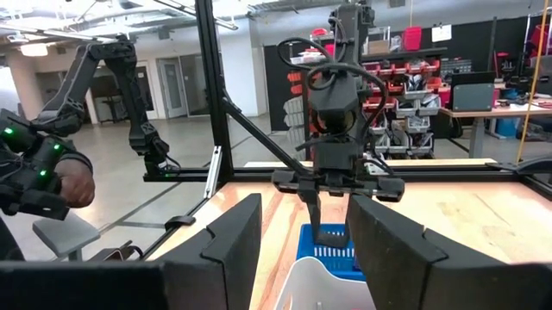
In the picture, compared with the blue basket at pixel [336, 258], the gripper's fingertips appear higher.
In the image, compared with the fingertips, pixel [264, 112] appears higher.
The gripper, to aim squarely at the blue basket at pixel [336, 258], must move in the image down.
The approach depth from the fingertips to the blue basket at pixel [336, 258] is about 233 millimeters.
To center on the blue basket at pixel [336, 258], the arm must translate right.
